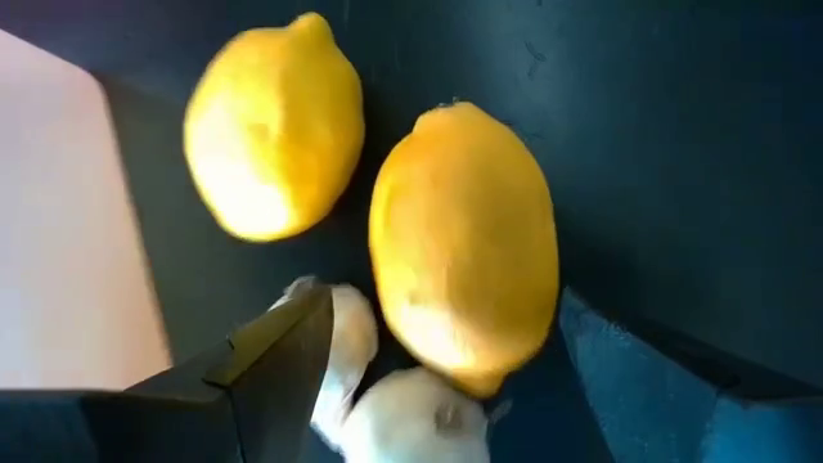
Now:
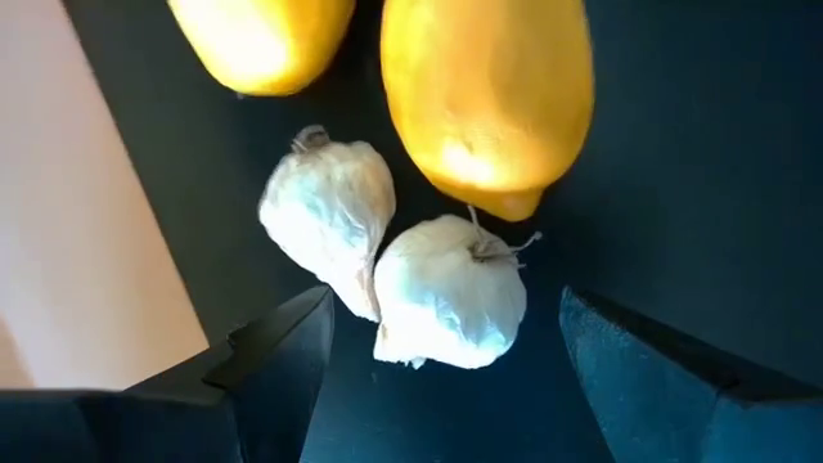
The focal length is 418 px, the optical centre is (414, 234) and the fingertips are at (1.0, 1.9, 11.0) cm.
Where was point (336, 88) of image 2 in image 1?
[334, 223]
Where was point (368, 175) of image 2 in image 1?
[350, 325]
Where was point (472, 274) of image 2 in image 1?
[435, 449]
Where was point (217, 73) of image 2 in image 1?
[226, 227]
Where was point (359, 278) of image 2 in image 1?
[334, 417]
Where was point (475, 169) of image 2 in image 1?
[441, 352]
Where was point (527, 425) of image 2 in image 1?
out of view
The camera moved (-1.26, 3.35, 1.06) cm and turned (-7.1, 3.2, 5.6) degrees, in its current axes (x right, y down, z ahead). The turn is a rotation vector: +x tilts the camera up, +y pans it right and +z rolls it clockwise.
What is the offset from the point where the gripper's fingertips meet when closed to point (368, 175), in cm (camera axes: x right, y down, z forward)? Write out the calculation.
In image 1: (350, 325)
Lens distortion: small
Without the rotation = (350, 325) rotated by (7.1, -3.2, -5.6) degrees = (334, 279)
Shift in y = 279 - 175 = 104 px
Pixels from centre = 279 - 234 = 45 px
Depth = (focal length * move down - pixels from centre * move ahead) / shift = (418 * 3.35 - 45 * 1.06) / 104 = (1400.3 - 47.7) / 104 = 1352.6 / 104 = 13.0 cm
Right of the camera = (x - centre x) * depth / focal length = (368 - 414) * 13.0 / 418 = -1.4 cm
Down from the camera = (y - centre y) * depth / focal length = (175 - 234) * 13.0 / 418 = -1.8 cm
Offset = (right, down, depth) - fingertips = (-1.4, -1.8, 13.0) - (1.0, 1.9, 11.0) = (-2.4, -3.7, 2.0) cm
Between the fingers? no
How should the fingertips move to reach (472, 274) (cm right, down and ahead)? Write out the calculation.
In image 1: (435, 449)
Lens distortion: small
Without the rotation = (435, 449) rotated by (7.1, -3.2, -5.6) degrees = (428, 385)
Shift in y = 385 - 274 = 111 px
Pixels from centre = 385 - 234 = 151 px
Depth = (focal length * move down - pixels from centre * move ahead) / shift = (418 * 3.35 - 151 * 1.06) / 111 = (1400.3 - 160.06) / 111 = 1240.24 / 111 = 11.2 cm
Right of the camera = (x - centre x) * depth / focal length = (472 - 414) * 11.2 / 418 = 1.6 cm
Down from the camera = (y - centre y) * depth / focal length = (274 - 234) * 11.2 / 418 = 1.1 cm
Offset = (right, down, depth) - fingertips = (1.6, 1.1, 11.2) - (1.0, 1.9, 11.0) = (0.6, -0.8, 0.2) cm
Between the fingers? maybe
